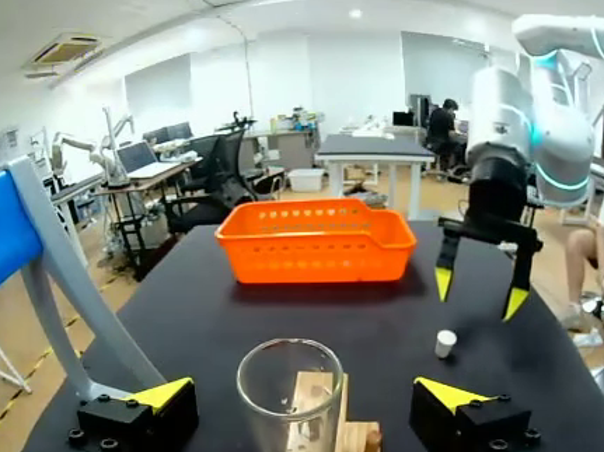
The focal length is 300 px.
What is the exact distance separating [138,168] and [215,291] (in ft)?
6.41

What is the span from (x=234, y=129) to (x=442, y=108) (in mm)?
3153

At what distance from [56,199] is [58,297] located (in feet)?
3.12

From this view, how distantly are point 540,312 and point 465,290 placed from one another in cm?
13.1

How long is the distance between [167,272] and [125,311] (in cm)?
12.1

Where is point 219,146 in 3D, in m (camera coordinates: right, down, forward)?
(-0.532, -0.535, 1.852)

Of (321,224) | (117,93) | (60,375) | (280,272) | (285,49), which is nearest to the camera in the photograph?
(280,272)

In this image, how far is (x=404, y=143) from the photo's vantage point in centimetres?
209.9

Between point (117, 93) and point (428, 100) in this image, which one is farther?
point (117, 93)

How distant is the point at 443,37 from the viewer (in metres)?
4.10

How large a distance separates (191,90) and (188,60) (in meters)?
0.62

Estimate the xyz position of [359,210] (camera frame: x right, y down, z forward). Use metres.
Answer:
(0.103, -0.029, 0.531)

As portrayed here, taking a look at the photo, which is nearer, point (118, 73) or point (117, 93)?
point (118, 73)

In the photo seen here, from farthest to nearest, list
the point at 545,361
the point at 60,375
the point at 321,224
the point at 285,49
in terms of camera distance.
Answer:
1. the point at 285,49
2. the point at 60,375
3. the point at 321,224
4. the point at 545,361

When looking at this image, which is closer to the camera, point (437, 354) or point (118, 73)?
point (437, 354)

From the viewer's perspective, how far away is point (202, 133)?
206.22 inches

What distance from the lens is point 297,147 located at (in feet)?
12.29

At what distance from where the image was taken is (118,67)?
13.434 feet

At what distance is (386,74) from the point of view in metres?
4.50

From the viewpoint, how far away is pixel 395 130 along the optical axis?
167.08 inches

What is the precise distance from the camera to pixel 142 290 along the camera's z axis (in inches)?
18.16

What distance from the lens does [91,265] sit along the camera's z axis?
237.3 cm

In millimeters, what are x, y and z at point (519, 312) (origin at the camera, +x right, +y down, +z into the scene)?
(317, 112, 335)
